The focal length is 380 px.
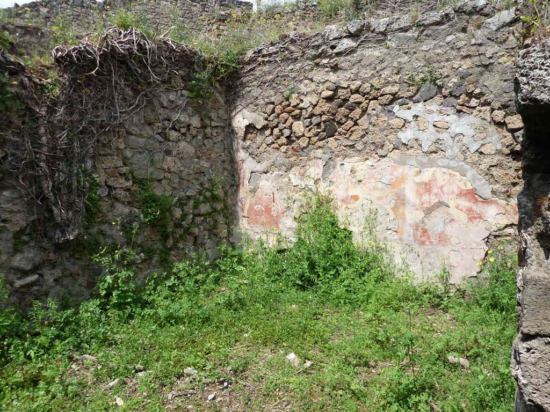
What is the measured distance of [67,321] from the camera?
3426 mm

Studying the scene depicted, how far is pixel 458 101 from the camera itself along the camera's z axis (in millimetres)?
3775

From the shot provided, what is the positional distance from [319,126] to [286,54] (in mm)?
1086

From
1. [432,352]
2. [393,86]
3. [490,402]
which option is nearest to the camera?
[490,402]

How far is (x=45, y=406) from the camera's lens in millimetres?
2525

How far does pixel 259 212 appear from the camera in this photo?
16.7ft

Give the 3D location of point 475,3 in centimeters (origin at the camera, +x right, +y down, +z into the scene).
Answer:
(197, -200, 371)

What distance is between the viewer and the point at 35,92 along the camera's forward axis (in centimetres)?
359

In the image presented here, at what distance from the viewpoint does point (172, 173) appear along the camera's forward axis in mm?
4617

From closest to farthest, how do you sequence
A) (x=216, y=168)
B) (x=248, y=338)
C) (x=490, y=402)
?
(x=490, y=402) → (x=248, y=338) → (x=216, y=168)

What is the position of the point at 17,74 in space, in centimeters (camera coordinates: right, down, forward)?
(-240, -123, 350)

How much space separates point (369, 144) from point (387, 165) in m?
0.34

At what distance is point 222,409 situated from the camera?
2.55 m

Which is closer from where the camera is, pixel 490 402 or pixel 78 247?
pixel 490 402

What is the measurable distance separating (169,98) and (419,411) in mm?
4118

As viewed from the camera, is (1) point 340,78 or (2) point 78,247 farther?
(1) point 340,78

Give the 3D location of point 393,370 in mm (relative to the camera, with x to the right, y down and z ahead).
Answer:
(829, 1151, 2625)

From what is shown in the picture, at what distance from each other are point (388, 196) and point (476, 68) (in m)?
1.50

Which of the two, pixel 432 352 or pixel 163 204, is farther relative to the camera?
pixel 163 204

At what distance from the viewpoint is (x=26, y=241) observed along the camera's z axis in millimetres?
3438

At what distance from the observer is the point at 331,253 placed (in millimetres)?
4281

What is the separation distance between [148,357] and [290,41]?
399 centimetres

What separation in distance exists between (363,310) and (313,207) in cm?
149
